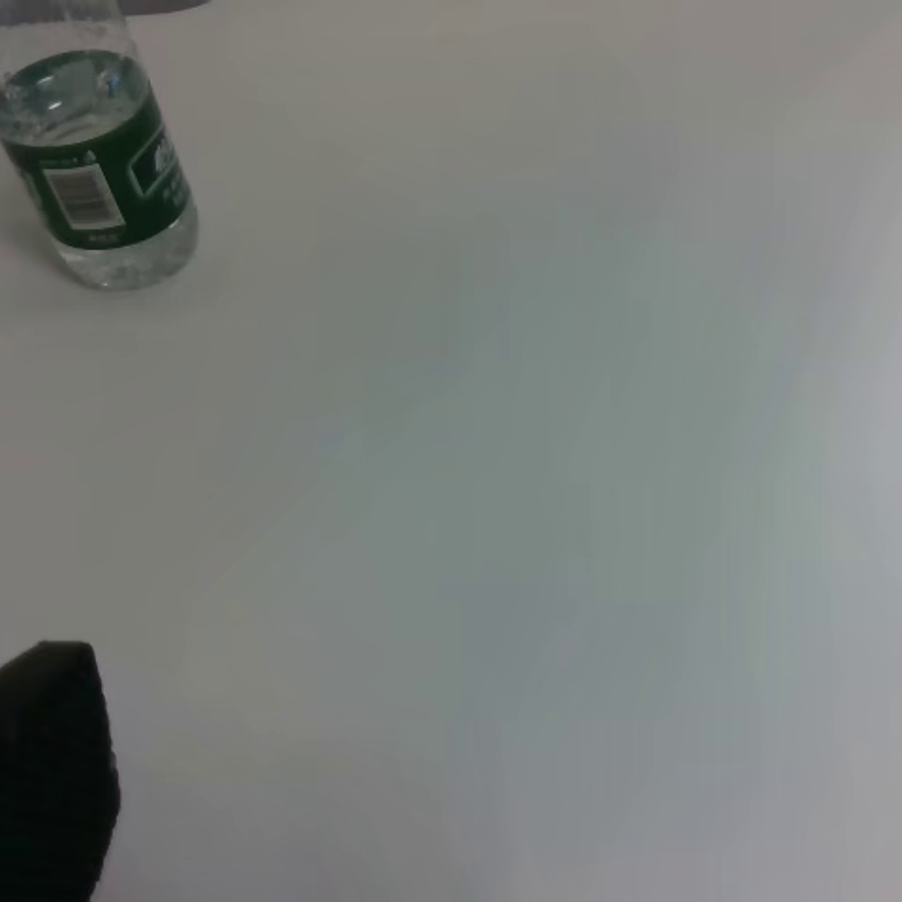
What's the planar correction from the current tool axis to the green label at 93,160 in meters? Roughly is fine. Answer in a sentence.
The gripper is lined up with the green label at 93,160 once it moves 0.17 meters to the left and 0.01 meters up.
Along the gripper's forward direction, how far do the fingertips have left to the green label at 93,160 in meters? Roughly is fine. Answer in a sentence.
The axial distance from the jaws to the green label at 93,160 is 0.34 meters.
